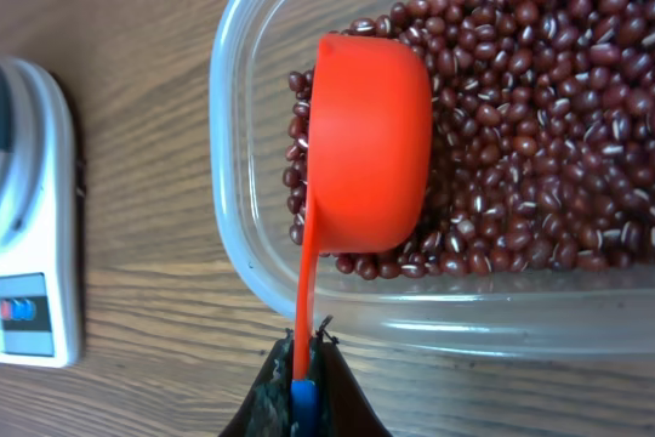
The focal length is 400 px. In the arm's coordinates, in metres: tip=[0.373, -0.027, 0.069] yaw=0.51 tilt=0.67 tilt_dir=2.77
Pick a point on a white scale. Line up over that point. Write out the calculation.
White scale: at (7, 261)
Going straight down, the gripper lands at: (400, 313)
Offset right in the picture ≈ -0.267 m
Offset up in the picture ≈ 0.015 m
Picture right, in the arm's axes = (cos(yaw), sin(yaw)) = (cos(0.51), sin(0.51)) = (0.873, 0.488)
Picture up, in the arm's axes = (-sin(yaw), cos(yaw)) = (-0.488, 0.873)
Move = offset right * picture right + offset up * picture up = -0.267 * (0.873, 0.488) + 0.015 * (-0.488, 0.873) = (-0.240, -0.117) m
New position = tip + move = (0.373, -0.027) + (-0.240, -0.117) = (0.133, -0.144) m
Distance to move = sqrt((-0.240)^2 + (-0.117)^2) = 0.267 m
Lined up to begin with (within 0.02 m)? 0.267 >= 0.02, so no
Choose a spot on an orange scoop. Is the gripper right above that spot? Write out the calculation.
Orange scoop: at (371, 101)
Going straight down, the gripper lands at: (400, 313)
Offset right in the picture ≈ 0.012 m (measured parallel to the ground, though from here the point appears left of the landing spot)
Offset up in the picture ≈ 0.063 m
Picture right, in the arm's axes = (cos(yaw), sin(yaw)) = (cos(0.51), sin(0.51)) = (0.873, 0.488)
Picture up, in the arm's axes = (-sin(yaw), cos(yaw)) = (-0.488, 0.873)
Move = offset right * picture right + offset up * picture up = 0.012 * (0.873, 0.488) + 0.063 * (-0.488, 0.873) = (-0.020, 0.061) m
New position = tip + move = (0.373, -0.027) + (-0.020, 0.061) = (0.353, 0.034) m
Distance to move = sqrt((-0.020)^2 + 0.061^2) = 0.064 m
Lined up (within 0.02 m)? 0.064 >= 0.02, so no
